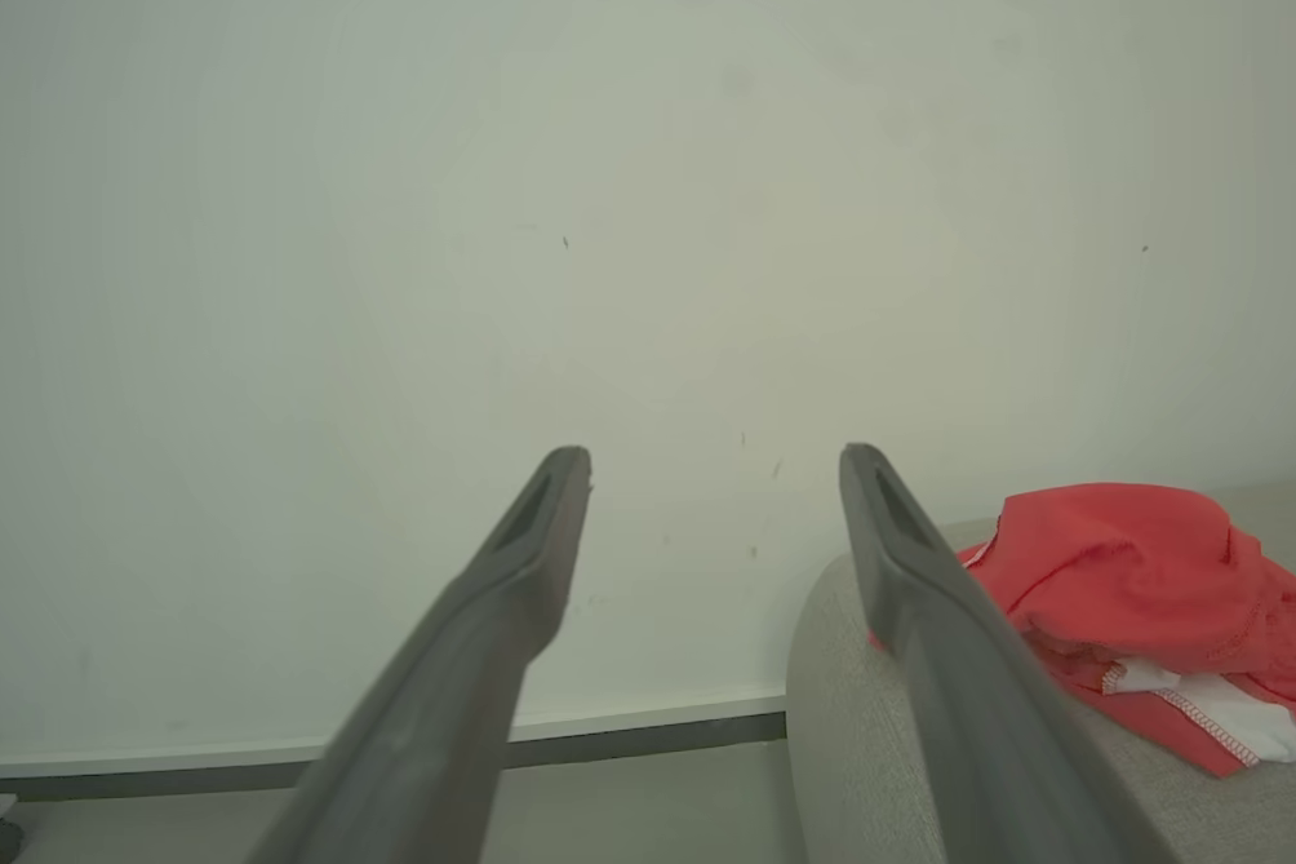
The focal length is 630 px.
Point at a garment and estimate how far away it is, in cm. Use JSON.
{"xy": [1176, 629], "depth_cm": 27.7}
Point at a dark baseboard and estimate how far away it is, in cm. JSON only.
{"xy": [717, 732], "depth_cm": 74.1}
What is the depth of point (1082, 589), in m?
0.302
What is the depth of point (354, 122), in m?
0.529
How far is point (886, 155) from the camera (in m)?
0.563
